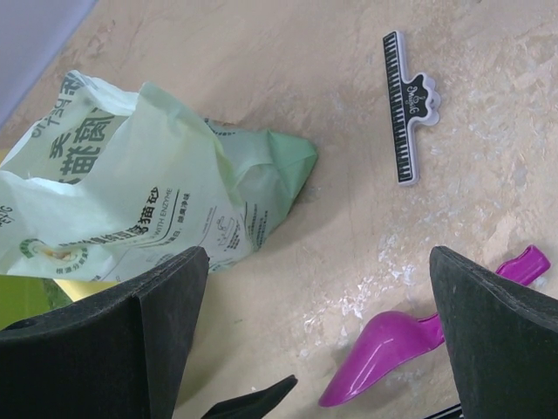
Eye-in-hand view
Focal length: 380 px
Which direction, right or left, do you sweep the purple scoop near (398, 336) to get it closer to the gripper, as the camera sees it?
left
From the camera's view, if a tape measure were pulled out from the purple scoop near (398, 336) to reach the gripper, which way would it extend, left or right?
left
